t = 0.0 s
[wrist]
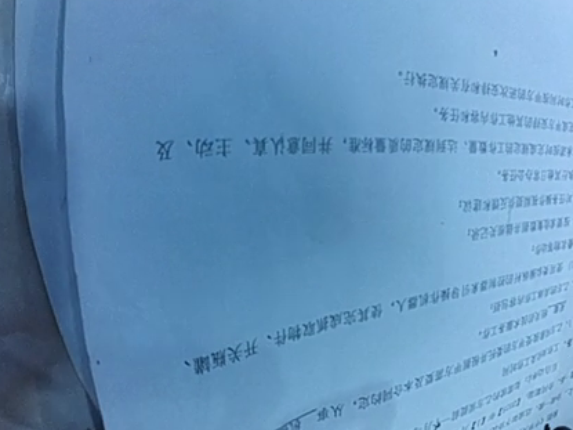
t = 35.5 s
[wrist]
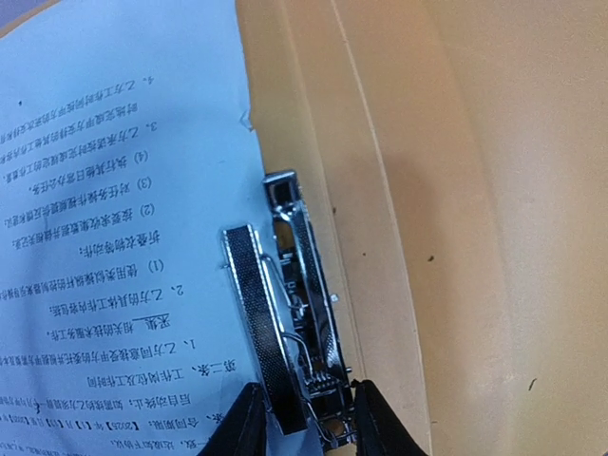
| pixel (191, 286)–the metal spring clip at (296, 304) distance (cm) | 3 |
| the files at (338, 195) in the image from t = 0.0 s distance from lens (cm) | 11 |
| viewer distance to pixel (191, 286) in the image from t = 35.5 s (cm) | 9 |
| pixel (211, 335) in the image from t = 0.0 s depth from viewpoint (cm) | 10 |
